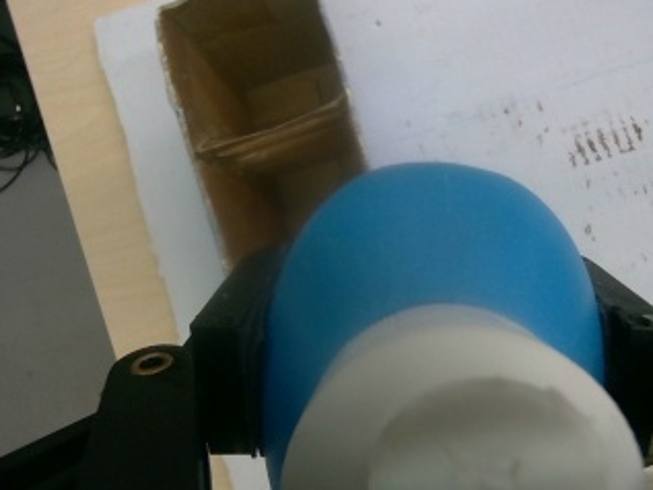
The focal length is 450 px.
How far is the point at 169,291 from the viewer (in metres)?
0.474

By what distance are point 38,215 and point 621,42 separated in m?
1.329

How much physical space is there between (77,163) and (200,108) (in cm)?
25.5

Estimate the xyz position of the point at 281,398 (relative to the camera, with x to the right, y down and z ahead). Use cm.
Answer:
(-0.8, 2.6, 7.8)

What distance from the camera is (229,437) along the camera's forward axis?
0.263ft

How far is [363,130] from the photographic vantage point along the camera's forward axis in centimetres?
43.2

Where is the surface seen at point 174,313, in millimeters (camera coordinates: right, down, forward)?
(-157, 72, 479)

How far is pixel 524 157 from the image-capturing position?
411 millimetres

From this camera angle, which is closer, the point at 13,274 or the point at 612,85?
the point at 612,85

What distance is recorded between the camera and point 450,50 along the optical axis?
419 millimetres

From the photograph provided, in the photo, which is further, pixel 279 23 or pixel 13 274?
pixel 13 274

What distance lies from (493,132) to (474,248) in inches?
14.96

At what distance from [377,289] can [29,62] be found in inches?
22.68

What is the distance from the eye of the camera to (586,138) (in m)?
0.403

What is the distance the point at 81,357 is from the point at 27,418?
0.229 metres

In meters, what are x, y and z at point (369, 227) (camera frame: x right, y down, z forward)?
(0.008, -0.003, 0.081)

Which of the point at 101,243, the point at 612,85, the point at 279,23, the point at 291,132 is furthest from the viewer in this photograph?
the point at 101,243

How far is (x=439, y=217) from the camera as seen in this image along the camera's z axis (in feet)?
0.263

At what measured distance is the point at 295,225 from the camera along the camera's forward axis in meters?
0.436

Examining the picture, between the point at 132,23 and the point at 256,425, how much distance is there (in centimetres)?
50.3

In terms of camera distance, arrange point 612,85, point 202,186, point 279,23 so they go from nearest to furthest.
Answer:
point 202,186 < point 279,23 < point 612,85

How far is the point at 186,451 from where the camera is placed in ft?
0.188
